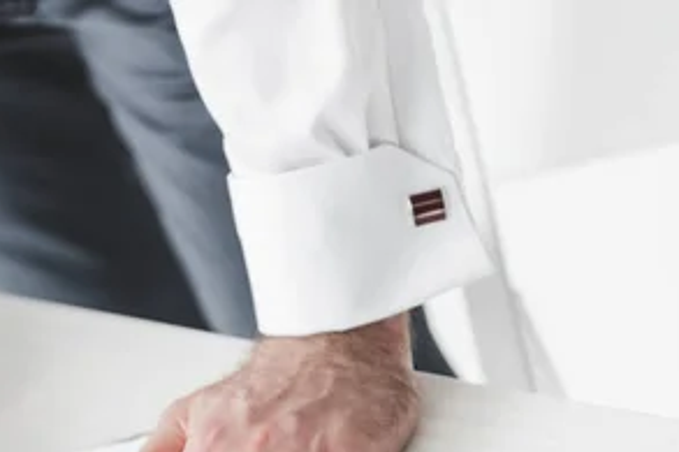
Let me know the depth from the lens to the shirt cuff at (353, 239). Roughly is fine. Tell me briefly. That's 1.0 m.
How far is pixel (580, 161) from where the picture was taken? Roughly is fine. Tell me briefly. 1.4 m from the camera.
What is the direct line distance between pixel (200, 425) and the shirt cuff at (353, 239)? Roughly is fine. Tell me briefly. About 0.1 m apart.
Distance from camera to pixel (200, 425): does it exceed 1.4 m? no
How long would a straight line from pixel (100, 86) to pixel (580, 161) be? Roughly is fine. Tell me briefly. Estimated: 0.3 m.
